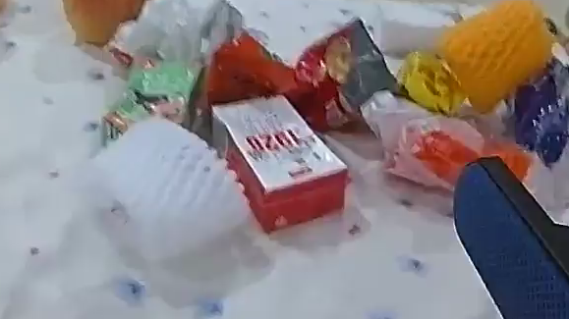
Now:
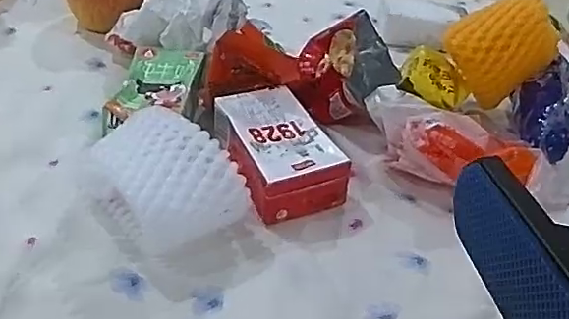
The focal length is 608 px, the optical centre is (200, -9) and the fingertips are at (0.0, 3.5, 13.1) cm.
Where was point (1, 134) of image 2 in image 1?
[2, 146]
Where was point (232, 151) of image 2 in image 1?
[230, 160]
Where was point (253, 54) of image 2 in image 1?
[249, 64]
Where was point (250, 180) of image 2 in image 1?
[248, 187]
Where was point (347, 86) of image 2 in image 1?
[343, 94]
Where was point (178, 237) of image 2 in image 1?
[179, 245]
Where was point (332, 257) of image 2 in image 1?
[332, 262]
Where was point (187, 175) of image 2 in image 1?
[186, 184]
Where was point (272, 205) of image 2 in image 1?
[270, 212]
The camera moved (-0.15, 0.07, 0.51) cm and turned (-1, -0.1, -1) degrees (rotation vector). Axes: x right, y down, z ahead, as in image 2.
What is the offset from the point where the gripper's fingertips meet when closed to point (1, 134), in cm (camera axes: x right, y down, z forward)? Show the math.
In image 1: (2, 146)
Lens distortion: too large to triangulate
Depth ≈ 35.9 cm
Right of the camera ≈ -12.5 cm
Down from the camera ≈ 9.0 cm
Offset = (right, down, depth) - fingertips = (-12.5, 9.0, 35.9) - (0.0, 3.5, 13.1) = (-12.5, 5.5, 22.8) cm
If I closed now, would that point be between the fingertips? no
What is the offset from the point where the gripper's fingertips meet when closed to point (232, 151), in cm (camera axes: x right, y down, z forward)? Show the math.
In image 1: (230, 160)
Lens distortion: small
Without the rotation = (230, 160) rotated by (1, 0.1, 1) degrees = (228, 149)
Shift in x = 228 - 232 = -4 px, too small to triangulate
Depth ≈ 33.3 cm
Right of the camera ≈ 1.8 cm
Down from the camera ≈ 9.0 cm
Offset = (right, down, depth) - fingertips = (1.8, 9.0, 33.3) - (0.0, 3.5, 13.1) = (1.8, 5.5, 20.2) cm
If I closed now, would that point be between the fingertips? no
